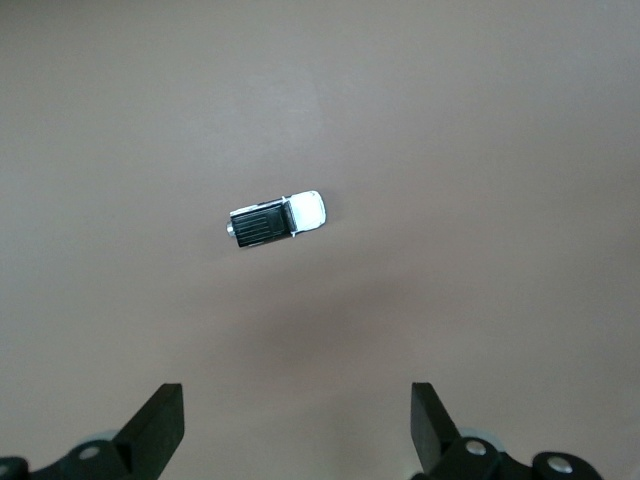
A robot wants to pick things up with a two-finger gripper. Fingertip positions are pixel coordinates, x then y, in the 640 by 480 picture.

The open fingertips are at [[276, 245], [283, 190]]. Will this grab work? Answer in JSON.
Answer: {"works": true}

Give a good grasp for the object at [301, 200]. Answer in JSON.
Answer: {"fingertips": [[269, 194], [282, 244]]}

